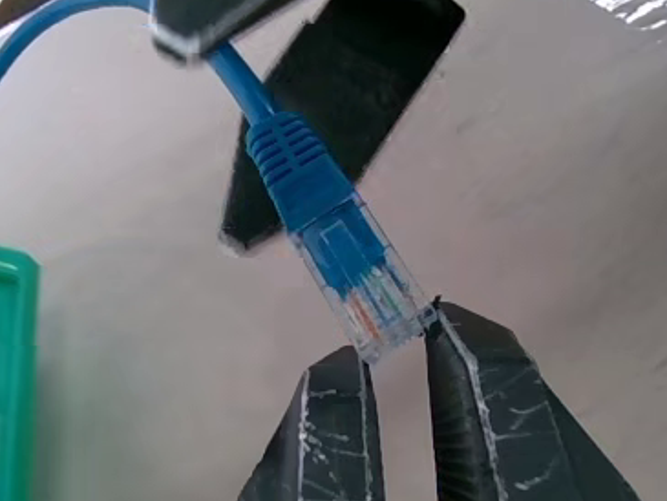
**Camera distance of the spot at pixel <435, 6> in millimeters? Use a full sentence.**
From the viewpoint of this photo, the spot at pixel <435, 6> is 150 millimetres away.

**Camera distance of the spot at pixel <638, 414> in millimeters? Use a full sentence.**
The distance from the camera to the spot at pixel <638, 414> is 143 millimetres.

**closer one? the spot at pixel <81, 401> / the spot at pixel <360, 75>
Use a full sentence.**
Looking at the spot at pixel <81, 401> and the spot at pixel <360, 75>, what sits nearer the lens is the spot at pixel <360, 75>.

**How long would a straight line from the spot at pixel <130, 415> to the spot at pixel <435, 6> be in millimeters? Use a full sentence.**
The direct distance between the spot at pixel <130, 415> and the spot at pixel <435, 6> works out to 133 millimetres.

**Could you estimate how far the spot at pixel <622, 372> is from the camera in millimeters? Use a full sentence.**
The distance between the lens and the spot at pixel <622, 372> is 151 millimetres.

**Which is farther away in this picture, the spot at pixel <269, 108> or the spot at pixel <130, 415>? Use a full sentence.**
Of the spot at pixel <269, 108> and the spot at pixel <130, 415>, the camera is farther from the spot at pixel <130, 415>.

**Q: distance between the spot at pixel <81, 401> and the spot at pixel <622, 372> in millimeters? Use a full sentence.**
The spot at pixel <622, 372> lies at a distance from the spot at pixel <81, 401> of about 152 millimetres.

